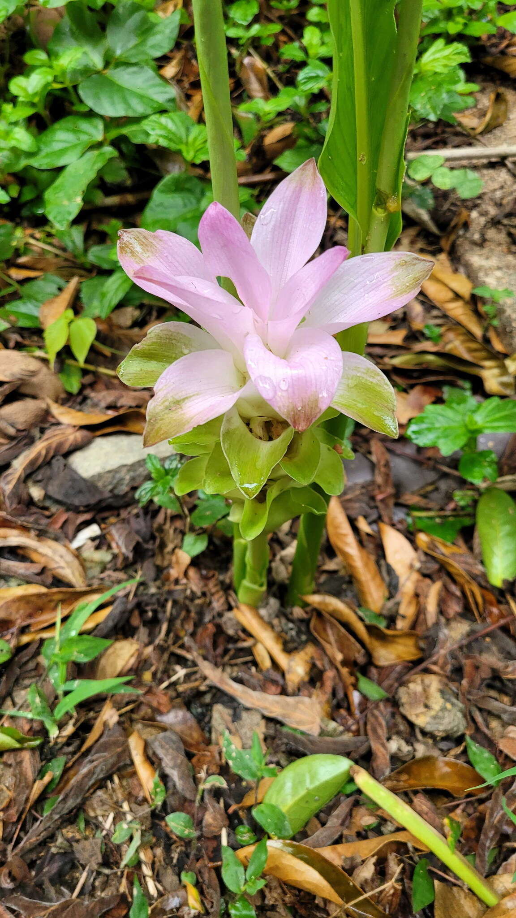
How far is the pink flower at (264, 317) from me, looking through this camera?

26.7 centimeters.

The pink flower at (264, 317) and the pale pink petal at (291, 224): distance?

3.9 centimeters.

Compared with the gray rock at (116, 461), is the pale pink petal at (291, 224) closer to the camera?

Yes.

